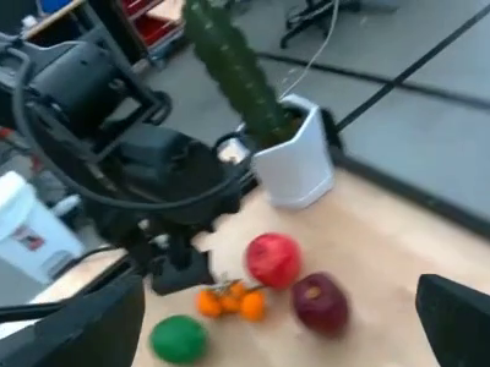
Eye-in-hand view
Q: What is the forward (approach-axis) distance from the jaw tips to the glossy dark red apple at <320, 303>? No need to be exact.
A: around 29 centimetres
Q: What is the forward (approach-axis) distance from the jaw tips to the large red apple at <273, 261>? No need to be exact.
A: around 38 centimetres
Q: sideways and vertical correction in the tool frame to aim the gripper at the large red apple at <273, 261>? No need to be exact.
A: right 3 centimetres / down 18 centimetres
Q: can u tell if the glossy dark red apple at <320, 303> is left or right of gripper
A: right
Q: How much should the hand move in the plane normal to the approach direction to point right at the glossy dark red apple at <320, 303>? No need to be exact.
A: right 8 centimetres / down 19 centimetres
